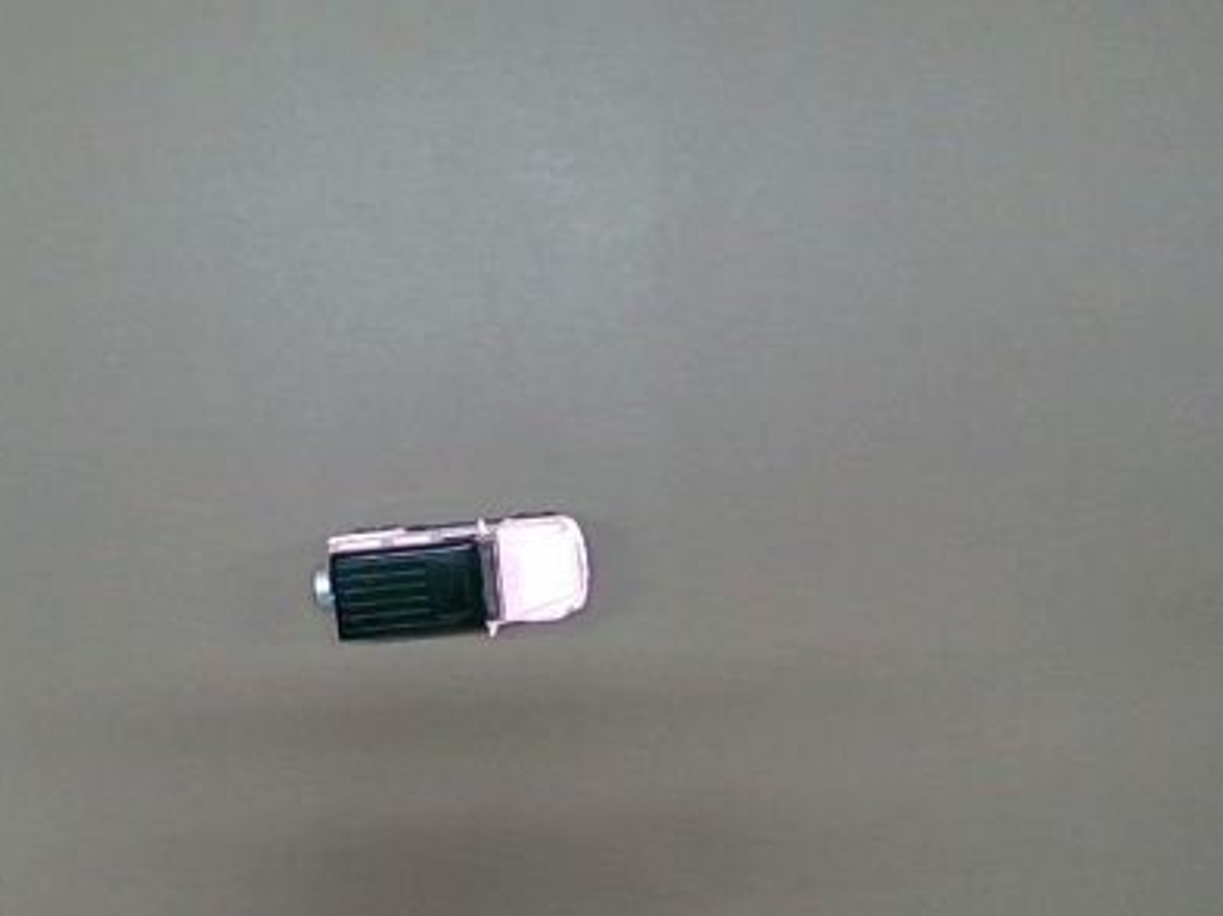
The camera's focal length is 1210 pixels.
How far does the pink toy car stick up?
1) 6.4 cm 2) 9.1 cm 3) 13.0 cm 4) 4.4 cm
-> 4
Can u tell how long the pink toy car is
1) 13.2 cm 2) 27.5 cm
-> 1
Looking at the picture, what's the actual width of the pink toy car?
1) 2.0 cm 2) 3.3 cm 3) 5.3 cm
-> 3
